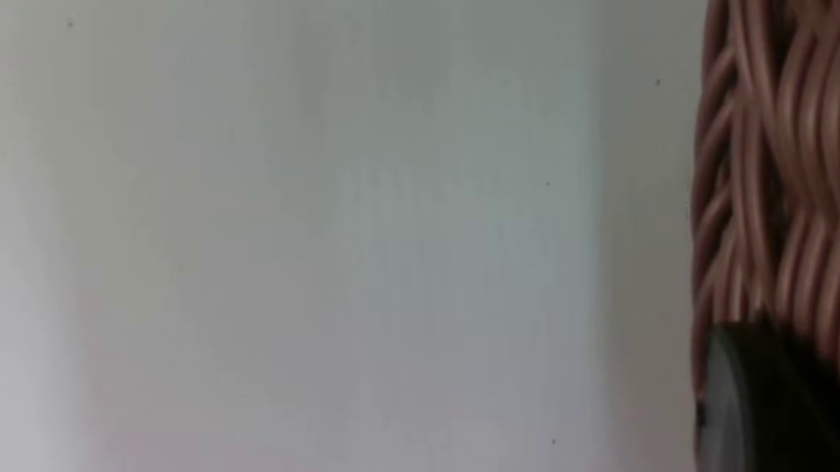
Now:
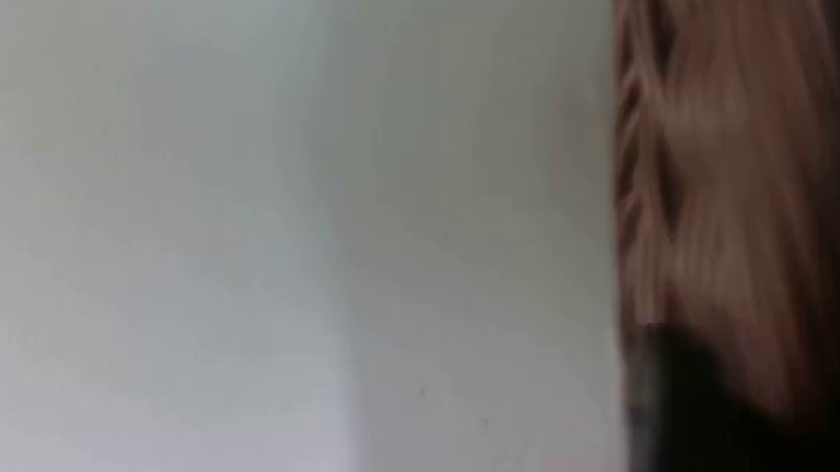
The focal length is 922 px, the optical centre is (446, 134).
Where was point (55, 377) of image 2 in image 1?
out of view
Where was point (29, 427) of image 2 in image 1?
out of view
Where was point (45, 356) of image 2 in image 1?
out of view
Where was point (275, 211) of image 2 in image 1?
out of view
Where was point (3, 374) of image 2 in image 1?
out of view
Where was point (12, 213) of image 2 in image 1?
out of view
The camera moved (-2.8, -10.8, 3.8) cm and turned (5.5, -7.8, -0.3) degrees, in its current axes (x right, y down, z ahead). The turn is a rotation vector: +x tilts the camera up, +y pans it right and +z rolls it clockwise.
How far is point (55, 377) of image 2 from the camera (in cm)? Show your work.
Same point in image 1: out of view, so can't triangulate
Depth by eye ≈ 15.4 cm
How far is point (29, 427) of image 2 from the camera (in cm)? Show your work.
Same point in image 1: out of view, so can't triangulate
Depth by eye ≈ 15.4 cm
